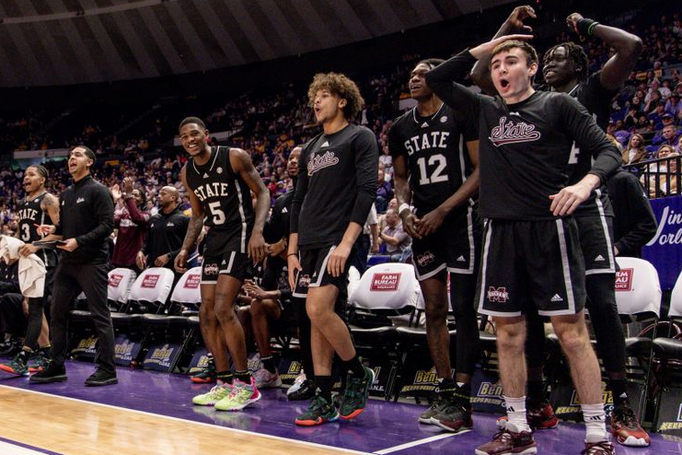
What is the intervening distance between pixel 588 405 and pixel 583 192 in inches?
37.0

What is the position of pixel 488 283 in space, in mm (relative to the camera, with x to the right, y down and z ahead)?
(697, 263, 3088)

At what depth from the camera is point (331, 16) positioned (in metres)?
20.3

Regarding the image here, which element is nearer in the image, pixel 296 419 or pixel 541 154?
pixel 541 154

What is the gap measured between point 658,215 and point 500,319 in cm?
490

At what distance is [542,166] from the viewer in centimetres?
301

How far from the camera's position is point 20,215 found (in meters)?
6.77

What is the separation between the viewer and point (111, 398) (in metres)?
4.91

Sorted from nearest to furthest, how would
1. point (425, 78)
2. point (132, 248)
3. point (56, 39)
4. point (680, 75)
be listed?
point (425, 78) → point (132, 248) → point (680, 75) → point (56, 39)

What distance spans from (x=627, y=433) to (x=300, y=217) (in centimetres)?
217

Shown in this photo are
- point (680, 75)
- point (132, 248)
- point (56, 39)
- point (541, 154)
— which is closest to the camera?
point (541, 154)

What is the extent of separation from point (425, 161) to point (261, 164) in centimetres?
1517

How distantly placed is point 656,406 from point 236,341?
2678 mm

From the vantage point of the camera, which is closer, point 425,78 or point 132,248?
point 425,78

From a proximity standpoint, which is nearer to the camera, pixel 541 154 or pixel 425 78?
pixel 541 154

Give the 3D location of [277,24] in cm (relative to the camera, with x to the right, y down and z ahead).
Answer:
(-206, -658, 2131)

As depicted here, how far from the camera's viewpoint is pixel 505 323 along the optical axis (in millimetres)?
3038

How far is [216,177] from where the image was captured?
481cm

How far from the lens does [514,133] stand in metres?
3.07

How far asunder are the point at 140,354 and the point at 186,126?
2995 millimetres

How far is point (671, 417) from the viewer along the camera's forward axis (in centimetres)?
362

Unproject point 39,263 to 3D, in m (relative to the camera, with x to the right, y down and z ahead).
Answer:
(-2.97, 0.36, 6.47)

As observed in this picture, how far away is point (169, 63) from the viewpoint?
78.5 feet
